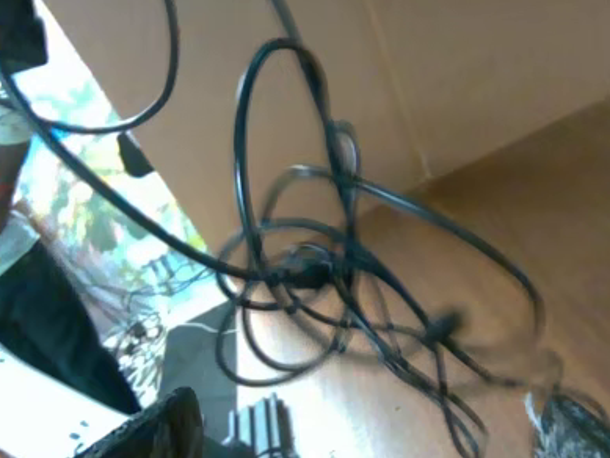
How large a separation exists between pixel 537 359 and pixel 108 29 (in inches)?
27.79

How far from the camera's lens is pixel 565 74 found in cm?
86.0

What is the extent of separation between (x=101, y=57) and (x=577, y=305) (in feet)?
2.347

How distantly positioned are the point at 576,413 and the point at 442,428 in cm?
45.6

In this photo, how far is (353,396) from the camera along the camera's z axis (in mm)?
579

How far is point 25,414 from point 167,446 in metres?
0.360

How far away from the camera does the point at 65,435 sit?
1.235ft

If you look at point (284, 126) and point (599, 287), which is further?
point (284, 126)

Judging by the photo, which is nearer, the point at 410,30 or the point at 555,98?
the point at 410,30

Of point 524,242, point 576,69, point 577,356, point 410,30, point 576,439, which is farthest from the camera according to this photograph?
point 576,69

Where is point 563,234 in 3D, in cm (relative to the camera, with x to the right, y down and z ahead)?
(34.3, 0.7, 63.6)

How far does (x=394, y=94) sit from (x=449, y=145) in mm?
141

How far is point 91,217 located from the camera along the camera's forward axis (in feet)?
8.128

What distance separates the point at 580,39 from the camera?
83.8 centimetres

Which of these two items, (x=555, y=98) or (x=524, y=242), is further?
(x=555, y=98)

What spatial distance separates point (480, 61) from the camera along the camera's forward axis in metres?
0.832

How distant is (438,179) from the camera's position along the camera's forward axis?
908mm

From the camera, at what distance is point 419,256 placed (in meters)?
0.741

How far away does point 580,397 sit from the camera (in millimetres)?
444

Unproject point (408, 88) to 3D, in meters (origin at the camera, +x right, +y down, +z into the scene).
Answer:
(0.175, -0.235, 0.839)

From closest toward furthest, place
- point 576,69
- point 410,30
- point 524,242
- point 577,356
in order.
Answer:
point 577,356 < point 524,242 < point 410,30 < point 576,69

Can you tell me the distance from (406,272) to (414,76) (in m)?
0.336

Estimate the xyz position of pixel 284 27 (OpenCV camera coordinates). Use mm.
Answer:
(-28, -300, 768)
